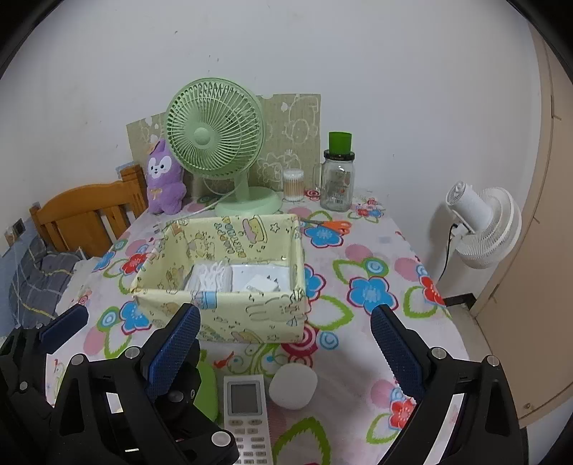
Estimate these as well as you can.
**Do you think the spot at (x=156, y=81) or the table at (x=358, y=343) is closer to the camera?**
The table at (x=358, y=343) sits closer.

**Looking at this photo, what's the depth of the spot at (x=317, y=282)?**
34.0 centimeters or so.

**Is a yellow fabric box in the frame? Reply YES or NO.**
YES

